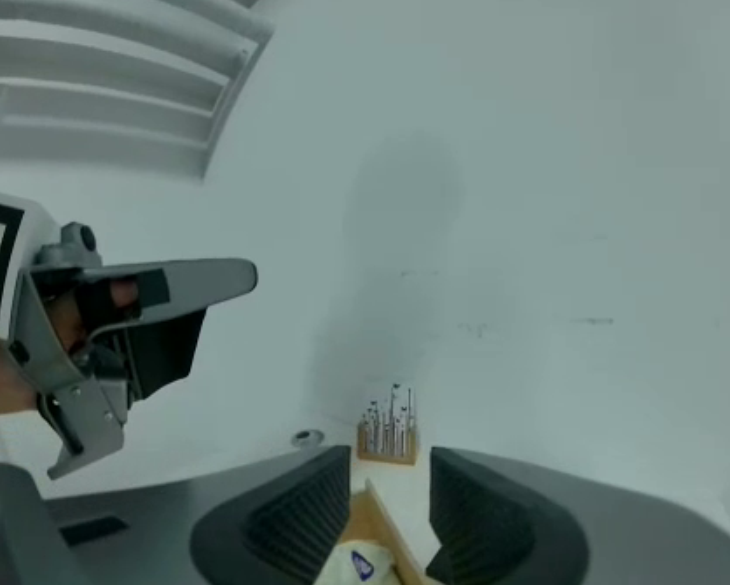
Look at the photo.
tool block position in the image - x=388, y=426
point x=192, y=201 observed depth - 39.6 inches.
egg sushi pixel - Egg sushi not found.
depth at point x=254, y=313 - 29.2 inches.
